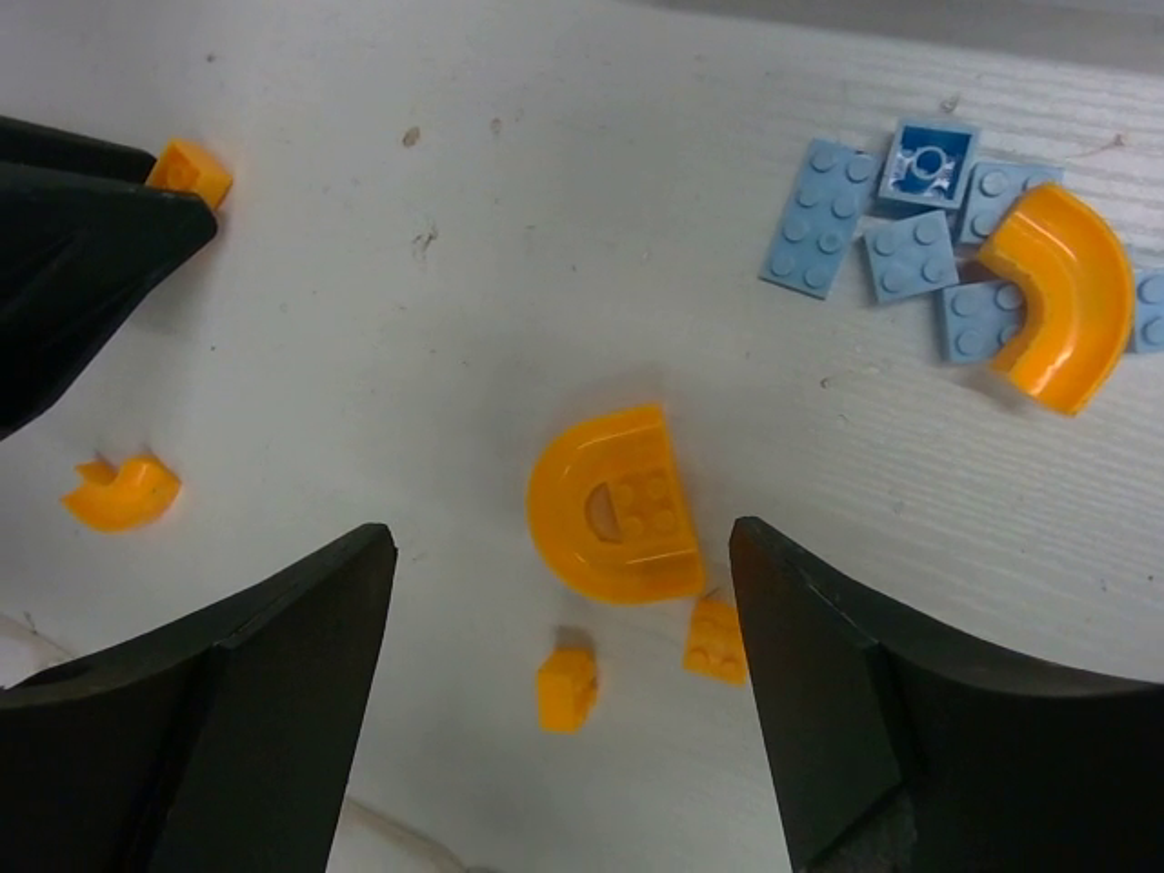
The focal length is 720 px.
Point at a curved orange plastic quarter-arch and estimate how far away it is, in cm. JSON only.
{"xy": [1052, 246], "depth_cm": 13.4}
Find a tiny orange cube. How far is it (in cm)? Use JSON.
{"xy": [568, 677], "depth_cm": 18.4}
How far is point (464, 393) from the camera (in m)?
0.195
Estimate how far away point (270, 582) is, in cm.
10.7
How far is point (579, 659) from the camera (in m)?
0.193
